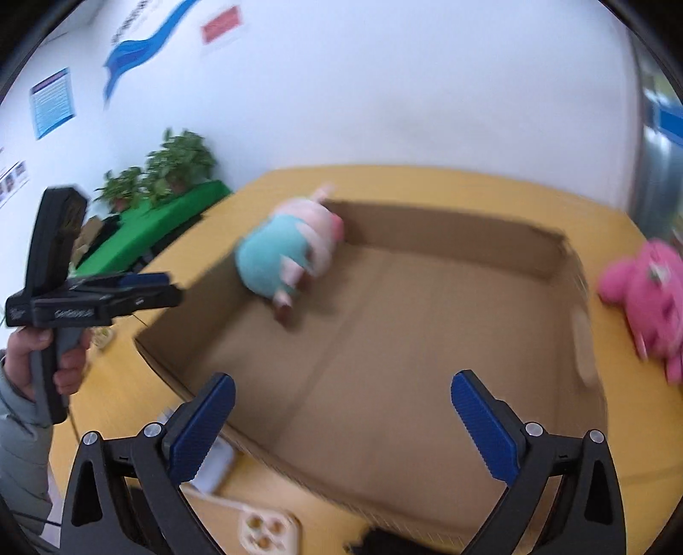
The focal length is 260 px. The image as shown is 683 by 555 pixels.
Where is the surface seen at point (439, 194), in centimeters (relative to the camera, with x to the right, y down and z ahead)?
(22.7, -23.5, 54.3)

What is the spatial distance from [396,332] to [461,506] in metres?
0.196

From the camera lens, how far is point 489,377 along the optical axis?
0.729ft

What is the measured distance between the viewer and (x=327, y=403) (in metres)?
0.239

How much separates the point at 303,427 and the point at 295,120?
3.114ft

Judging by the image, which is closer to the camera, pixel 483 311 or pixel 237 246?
pixel 483 311

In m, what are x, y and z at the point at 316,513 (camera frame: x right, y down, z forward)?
(-0.021, 0.182, 0.163)

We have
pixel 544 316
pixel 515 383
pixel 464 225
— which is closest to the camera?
pixel 515 383

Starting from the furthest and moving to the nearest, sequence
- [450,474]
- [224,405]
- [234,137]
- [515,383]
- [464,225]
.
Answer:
[234,137], [464,225], [515,383], [450,474], [224,405]

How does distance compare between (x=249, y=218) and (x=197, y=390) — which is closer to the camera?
(x=197, y=390)

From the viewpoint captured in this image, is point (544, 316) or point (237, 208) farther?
point (237, 208)

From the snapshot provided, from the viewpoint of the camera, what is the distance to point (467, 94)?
0.505m

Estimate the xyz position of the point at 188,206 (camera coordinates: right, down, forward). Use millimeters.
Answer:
(-696, -410, 1002)

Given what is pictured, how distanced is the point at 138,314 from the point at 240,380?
32.4 centimetres

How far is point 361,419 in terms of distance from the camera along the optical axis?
22.2cm

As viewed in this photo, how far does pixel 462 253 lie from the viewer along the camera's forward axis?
340 mm

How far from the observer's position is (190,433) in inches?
2.58

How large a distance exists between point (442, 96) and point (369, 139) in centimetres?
28.5

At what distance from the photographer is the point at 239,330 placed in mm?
327

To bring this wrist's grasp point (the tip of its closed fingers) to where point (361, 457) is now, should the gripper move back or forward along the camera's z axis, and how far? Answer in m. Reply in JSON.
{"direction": "forward", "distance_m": 0.065}

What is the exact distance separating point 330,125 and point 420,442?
2.975 ft

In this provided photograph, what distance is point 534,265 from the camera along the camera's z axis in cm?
28.7

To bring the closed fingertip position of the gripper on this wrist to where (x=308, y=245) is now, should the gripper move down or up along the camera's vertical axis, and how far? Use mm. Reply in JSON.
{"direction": "up", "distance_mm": 99}

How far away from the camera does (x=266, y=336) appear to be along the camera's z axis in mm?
312

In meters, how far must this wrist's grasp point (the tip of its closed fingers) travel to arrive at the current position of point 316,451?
0.129

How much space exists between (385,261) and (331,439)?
258 millimetres

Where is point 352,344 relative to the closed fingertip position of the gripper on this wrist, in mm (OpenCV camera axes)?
(12, 16, 156)
